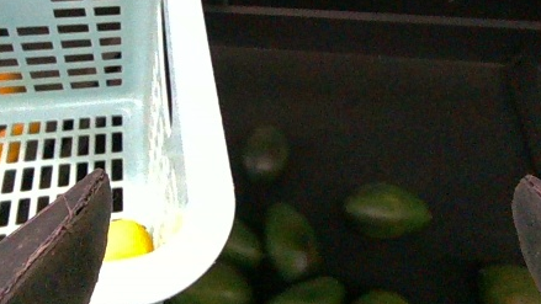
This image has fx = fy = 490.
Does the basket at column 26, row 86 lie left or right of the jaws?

Left, as far as I can tell.

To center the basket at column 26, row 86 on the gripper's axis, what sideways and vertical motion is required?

To center the basket at column 26, row 86 on the tool axis, the gripper moves 8.8 in left and 5.8 in down.

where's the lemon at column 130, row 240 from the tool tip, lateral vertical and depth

4.3 in left, 8.0 in down and 6.6 in forward, gripper frame.

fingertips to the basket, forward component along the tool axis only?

11.4 in along the approach axis.

